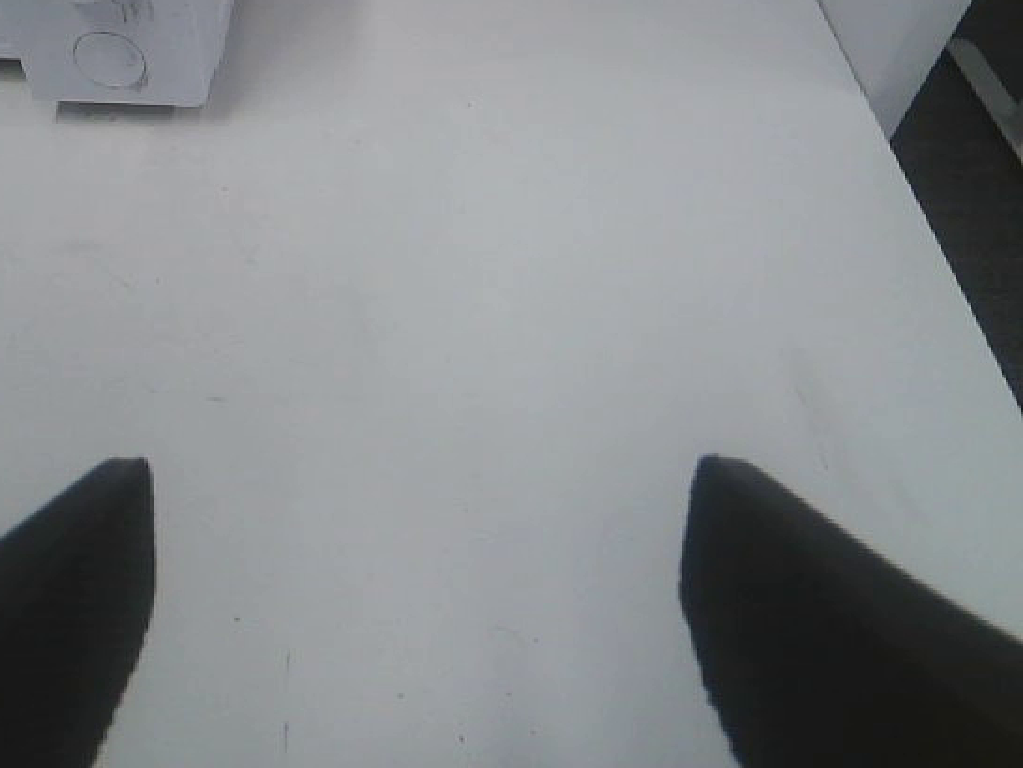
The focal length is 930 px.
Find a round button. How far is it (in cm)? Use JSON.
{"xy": [109, 57], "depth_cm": 48.6}
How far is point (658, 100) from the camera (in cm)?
56.6
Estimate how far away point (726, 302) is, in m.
0.465
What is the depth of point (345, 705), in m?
0.336
